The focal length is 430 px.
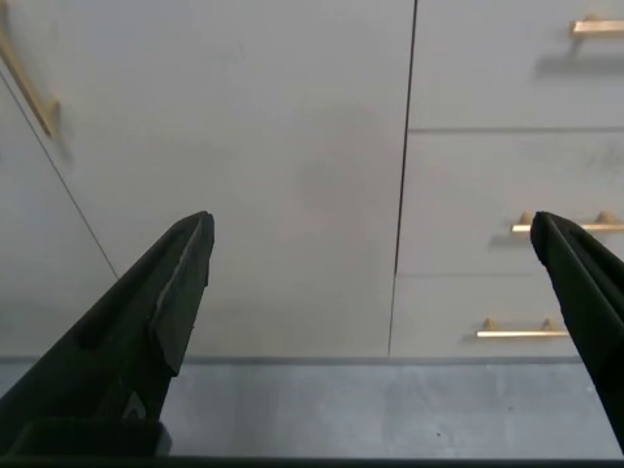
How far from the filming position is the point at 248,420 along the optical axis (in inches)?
28.59

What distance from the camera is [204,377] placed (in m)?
0.784

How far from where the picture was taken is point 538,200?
0.479 metres

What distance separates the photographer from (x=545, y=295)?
1.998ft

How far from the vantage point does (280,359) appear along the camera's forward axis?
787 mm

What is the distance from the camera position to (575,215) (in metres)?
0.492
